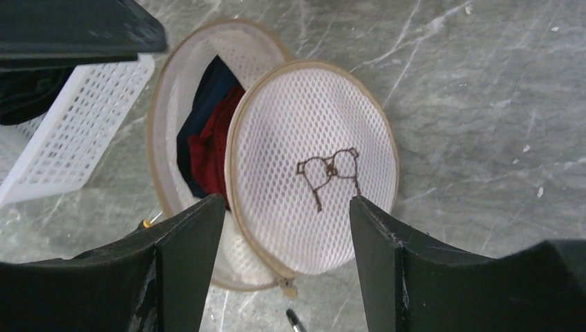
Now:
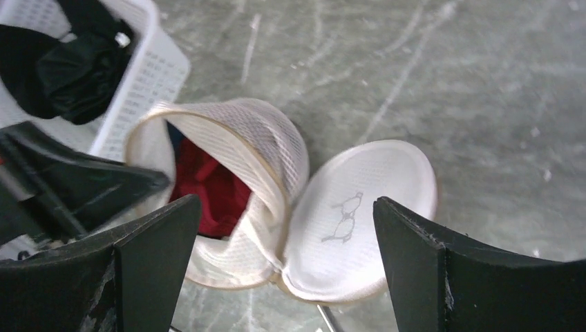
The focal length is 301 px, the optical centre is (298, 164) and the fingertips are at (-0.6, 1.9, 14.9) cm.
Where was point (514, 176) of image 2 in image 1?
[508, 193]
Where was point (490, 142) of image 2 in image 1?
[483, 158]
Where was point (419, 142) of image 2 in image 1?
[411, 156]
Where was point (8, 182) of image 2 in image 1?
out of view
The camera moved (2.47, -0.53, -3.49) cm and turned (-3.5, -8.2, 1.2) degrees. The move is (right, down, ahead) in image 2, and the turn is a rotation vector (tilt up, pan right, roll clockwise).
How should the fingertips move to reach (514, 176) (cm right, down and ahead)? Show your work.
Same point in image 1: (508, 193)
Lens distortion: small
With the camera's turn undone = (508, 193) rotated by (3.5, 8.2, -1.2) degrees = (579, 172)
Parallax in x = 579 − 514 = 65 px
Pixels from centre = 579 − 298 = 281 px
Depth = (focal length × move right − pixels from centre × move ahead) ÷ parallax = (301 × 2.47 − 281 × (-3.49)) ÷ 65 = (743.47 − (-980.69)) ÷ 65 = 1724.16 ÷ 65 = 26.5 cm
Right of the camera ≈ 19.3 cm
Down from the camera ≈ 1.1 cm
From the fingertips = (right, down, depth) − fingertips = (19.3, 1.1, 26.5) − (-0.6, 1.9, 14.9) = (19.9, -0.8, 11.6) cm
Between the fingers? no
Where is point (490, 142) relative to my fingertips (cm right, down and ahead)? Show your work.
Same point in image 1: (483, 158)
Lens distortion: small
With the camera's turn undone = (483, 158) rotated by (3.5, 8.2, -1.2) degrees = (549, 133)
Parallax in x = 549 − 490 = 59 px
Pixels from centre = 549 − 298 = 251 px
Depth = (focal length × move right − pixels from centre × move ahead) ÷ parallax = (301 × 2.47 − 251 × (-3.49)) ÷ 59 = (743.47 − (-875.99)) ÷ 59 = 1619.46 ÷ 59 = 27.4 cm
Right of the camera ≈ 17.6 cm
Down from the camera ≈ -2.0 cm
From the fingertips = (right, down, depth) − fingertips = (17.6, -2.0, 27.4) − (-0.6, 1.9, 14.9) = (18.2, -3.9, 12.5) cm
Between the fingers? no
